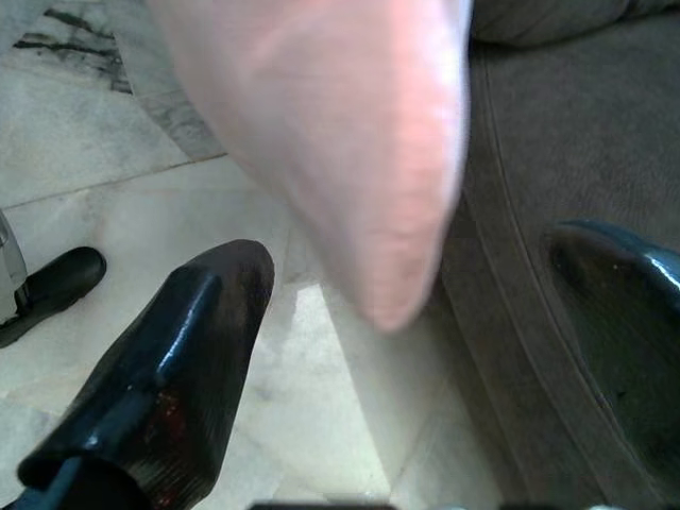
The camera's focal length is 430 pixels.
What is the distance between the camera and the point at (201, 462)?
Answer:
The camera is separated from the point at (201, 462) by 6.7 cm.
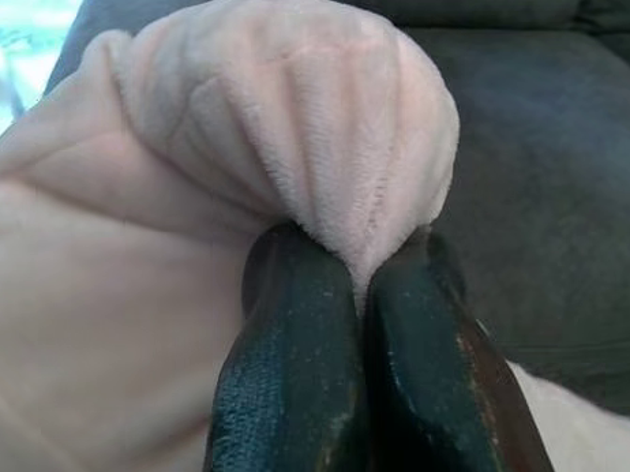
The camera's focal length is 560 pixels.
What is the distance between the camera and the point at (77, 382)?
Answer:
The camera is separated from the point at (77, 382) by 10.9 cm.
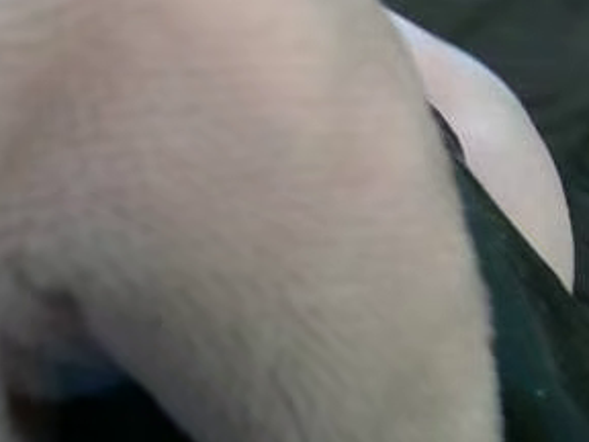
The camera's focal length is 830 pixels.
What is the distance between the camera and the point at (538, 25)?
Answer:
The camera is separated from the point at (538, 25) by 54.2 cm.
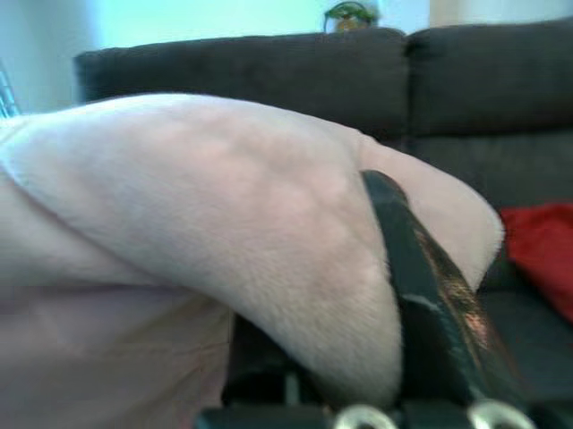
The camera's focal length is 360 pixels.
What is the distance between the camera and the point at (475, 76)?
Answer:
The camera is separated from the point at (475, 76) by 73.8 cm.
